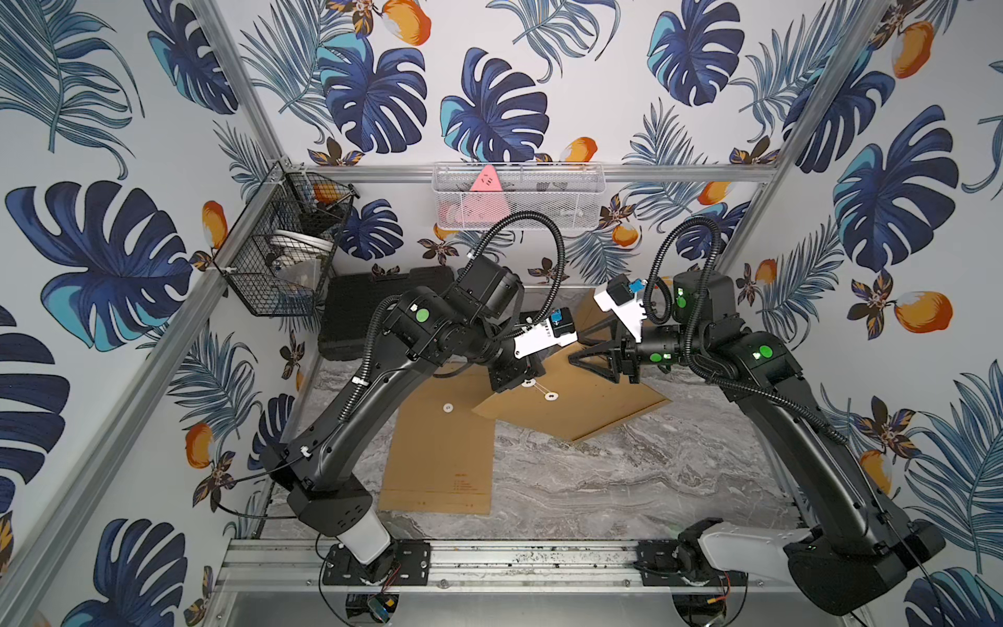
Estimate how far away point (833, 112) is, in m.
0.812
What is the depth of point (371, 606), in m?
0.724
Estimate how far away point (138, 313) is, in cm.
58.1
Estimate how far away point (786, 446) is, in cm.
43.9
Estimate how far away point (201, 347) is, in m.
0.711
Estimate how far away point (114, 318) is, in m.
0.545
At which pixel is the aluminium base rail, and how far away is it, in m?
(486, 565), 0.773 m
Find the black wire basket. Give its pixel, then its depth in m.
(271, 265), 0.858 m
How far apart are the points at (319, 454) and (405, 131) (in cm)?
75.6
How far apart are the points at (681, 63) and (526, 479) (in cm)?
92.8
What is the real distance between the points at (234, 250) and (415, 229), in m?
0.470
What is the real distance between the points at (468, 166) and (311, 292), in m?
0.479
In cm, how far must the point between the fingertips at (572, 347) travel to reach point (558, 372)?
4.7
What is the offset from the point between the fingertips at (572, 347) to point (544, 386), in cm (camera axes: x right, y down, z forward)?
-4.0, 6.8, 4.4
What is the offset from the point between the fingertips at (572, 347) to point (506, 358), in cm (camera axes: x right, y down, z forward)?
-10.5, 1.1, -8.0
